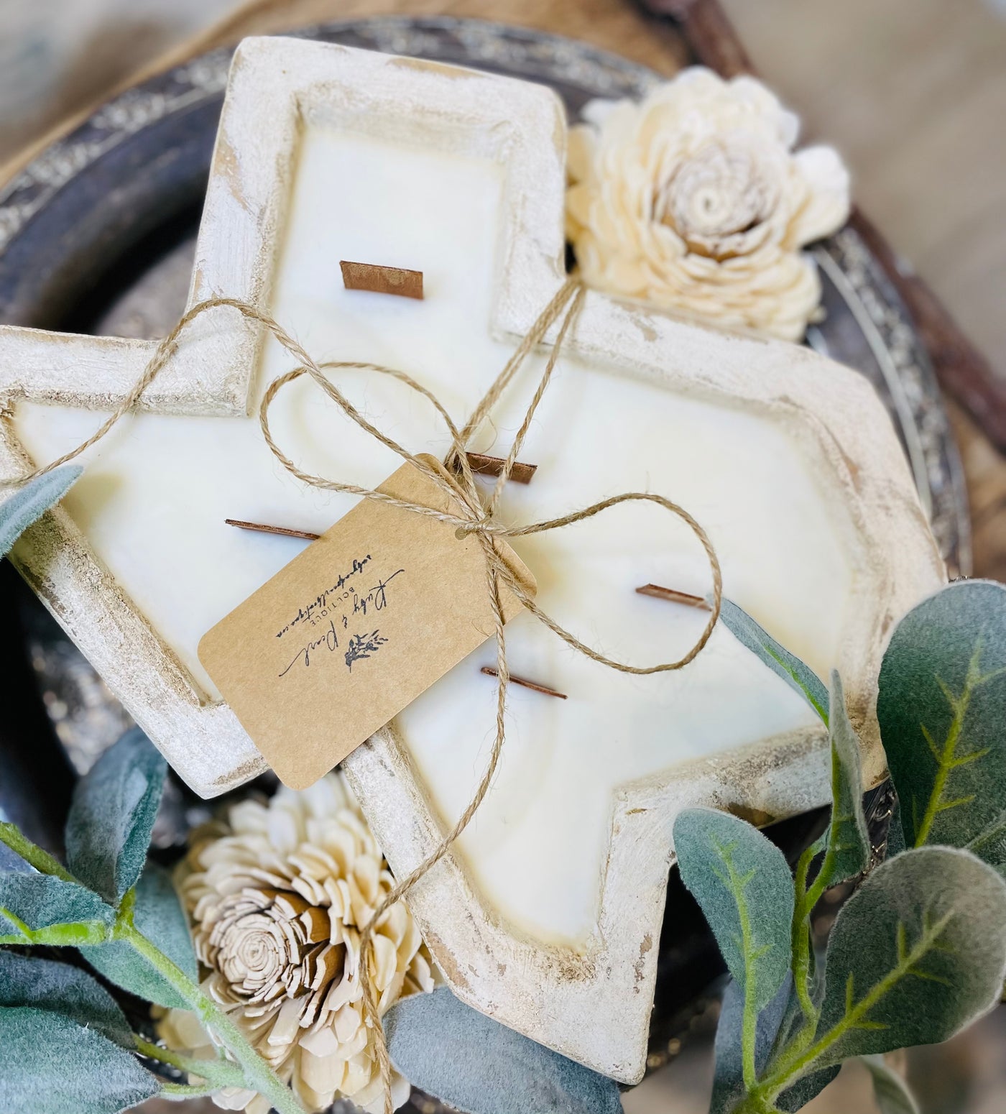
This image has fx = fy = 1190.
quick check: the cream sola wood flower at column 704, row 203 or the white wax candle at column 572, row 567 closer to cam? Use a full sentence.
Of the cream sola wood flower at column 704, row 203 and the white wax candle at column 572, row 567, nearest the camera position is the white wax candle.
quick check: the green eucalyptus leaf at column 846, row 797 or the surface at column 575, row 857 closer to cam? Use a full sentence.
Of the green eucalyptus leaf at column 846, row 797 and the surface at column 575, row 857, nearest the camera position is the green eucalyptus leaf at column 846, row 797.
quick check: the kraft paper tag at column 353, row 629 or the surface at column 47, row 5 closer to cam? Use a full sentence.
Of the kraft paper tag at column 353, row 629 and the surface at column 47, row 5, nearest the camera position is the kraft paper tag at column 353, row 629.
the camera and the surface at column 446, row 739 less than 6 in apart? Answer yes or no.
no
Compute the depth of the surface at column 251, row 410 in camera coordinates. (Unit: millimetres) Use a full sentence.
Measured from the camera, the surface at column 251, row 410 is 327 mm away.
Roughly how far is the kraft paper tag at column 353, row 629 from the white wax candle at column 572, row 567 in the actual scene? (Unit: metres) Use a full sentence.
A string stretched from the kraft paper tag at column 353, row 629 to the white wax candle at column 572, row 567 would measure 0.063 m.
